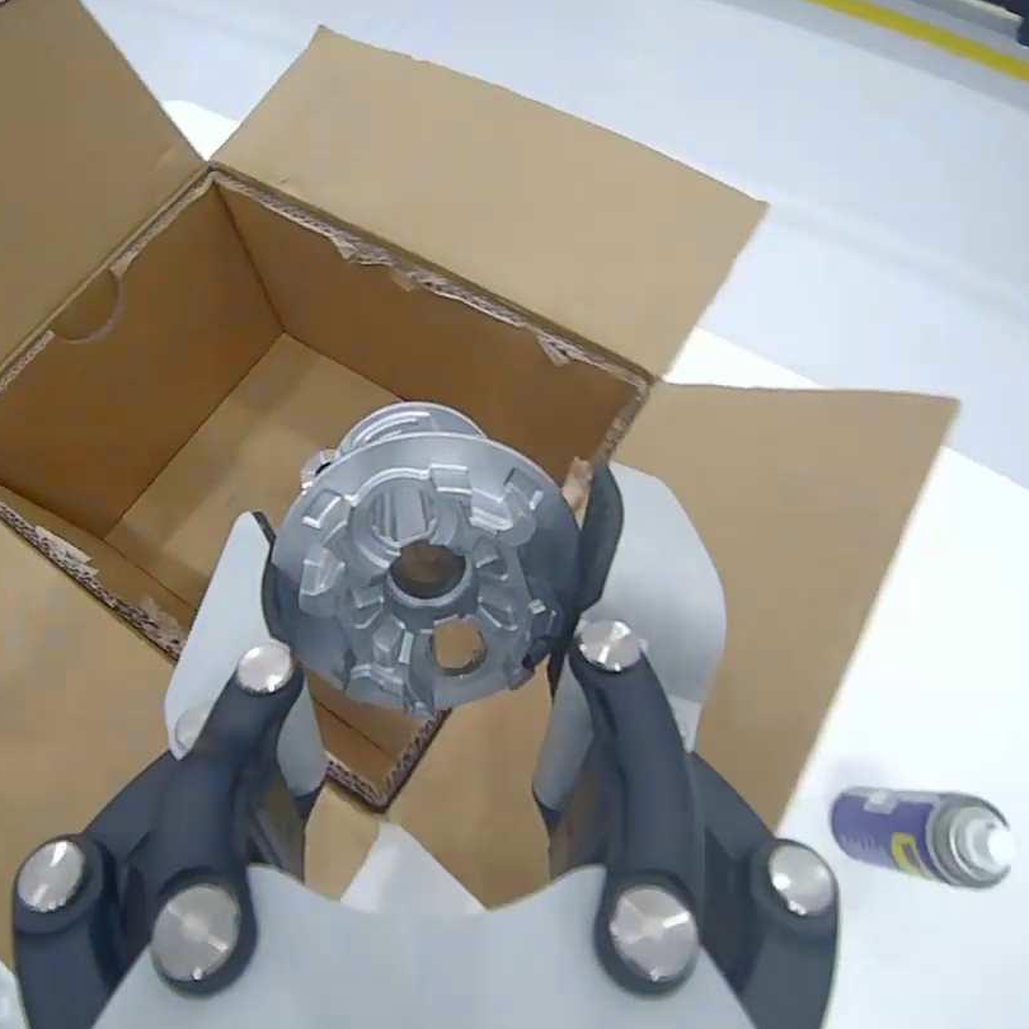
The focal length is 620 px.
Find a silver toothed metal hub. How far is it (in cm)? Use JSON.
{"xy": [422, 573], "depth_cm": 10.8}
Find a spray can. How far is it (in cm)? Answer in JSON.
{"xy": [917, 840], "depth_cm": 29.2}
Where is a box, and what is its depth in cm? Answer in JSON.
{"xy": [81, 376], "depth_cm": 36.6}
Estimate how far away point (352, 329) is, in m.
0.432
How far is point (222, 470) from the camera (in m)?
0.464
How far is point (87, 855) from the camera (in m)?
0.069
